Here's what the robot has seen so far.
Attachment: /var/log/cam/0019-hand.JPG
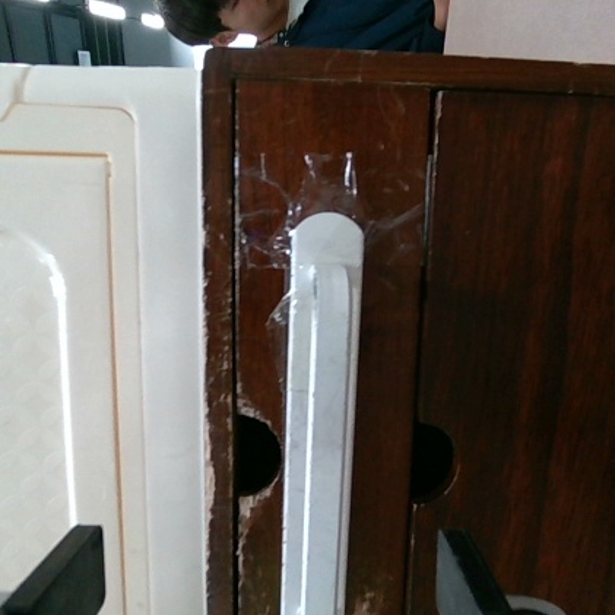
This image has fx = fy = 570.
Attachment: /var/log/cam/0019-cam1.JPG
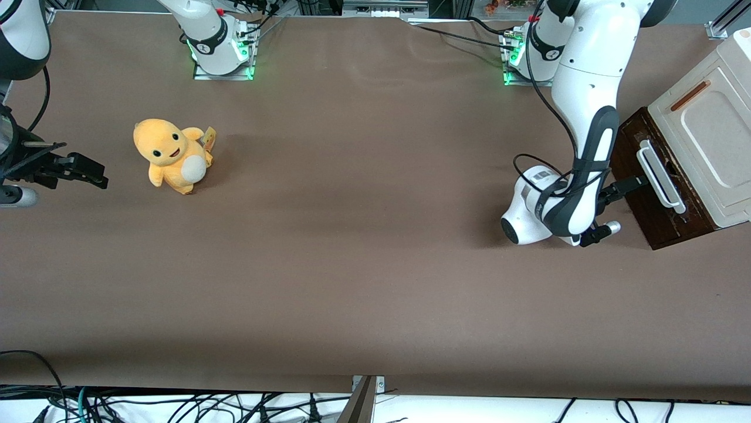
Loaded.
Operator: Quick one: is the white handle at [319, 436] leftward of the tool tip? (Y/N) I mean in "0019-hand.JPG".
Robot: N
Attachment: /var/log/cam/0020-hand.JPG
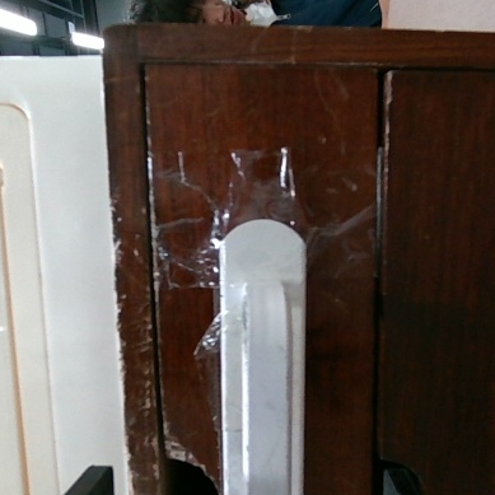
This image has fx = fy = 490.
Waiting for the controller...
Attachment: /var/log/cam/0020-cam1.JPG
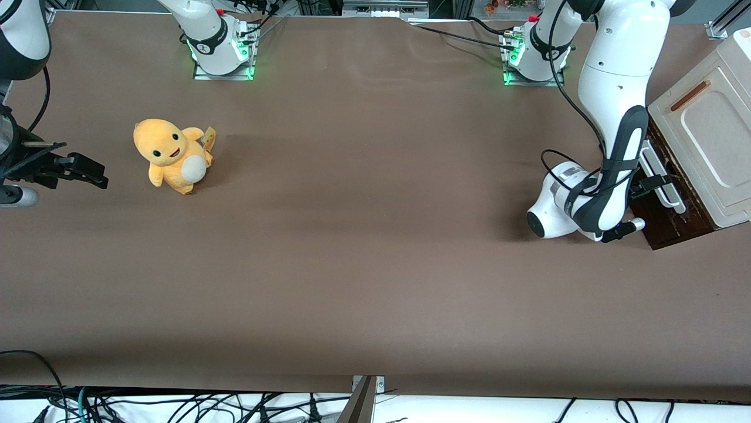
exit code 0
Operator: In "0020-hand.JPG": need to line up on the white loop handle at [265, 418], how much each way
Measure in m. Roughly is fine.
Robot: right: 0.01 m, up: 0.02 m
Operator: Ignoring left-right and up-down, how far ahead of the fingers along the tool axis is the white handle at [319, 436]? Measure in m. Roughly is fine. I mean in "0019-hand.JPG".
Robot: 0.06 m
